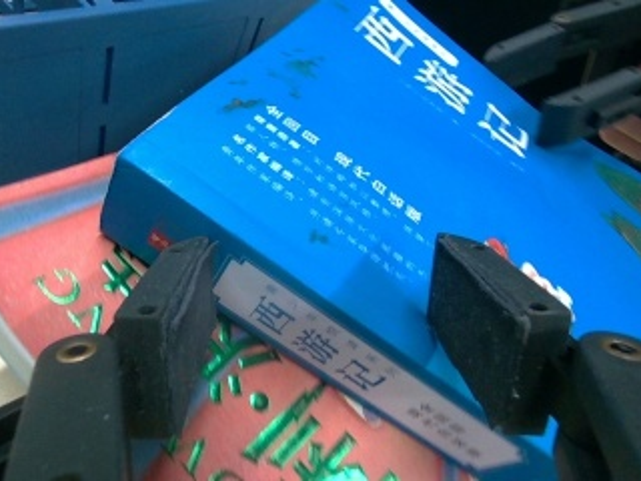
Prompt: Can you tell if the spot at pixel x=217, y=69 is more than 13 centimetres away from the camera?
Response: Yes.

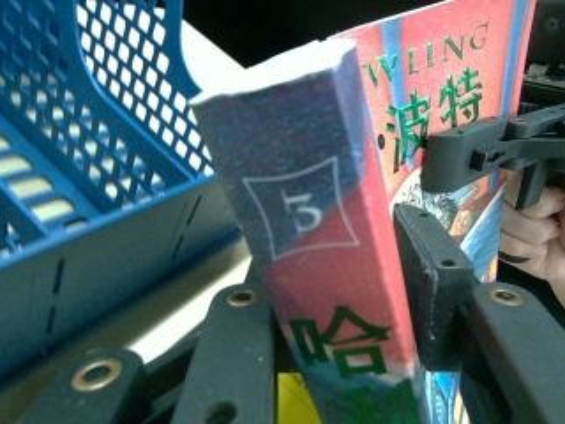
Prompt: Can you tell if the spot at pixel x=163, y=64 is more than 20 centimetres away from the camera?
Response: Yes.

